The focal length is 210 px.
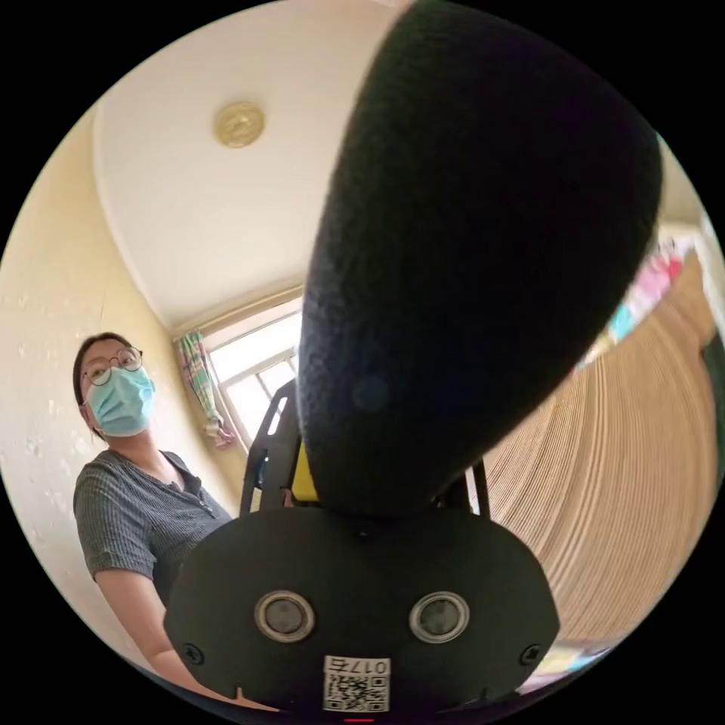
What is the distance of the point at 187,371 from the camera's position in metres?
1.886

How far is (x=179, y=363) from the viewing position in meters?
1.913
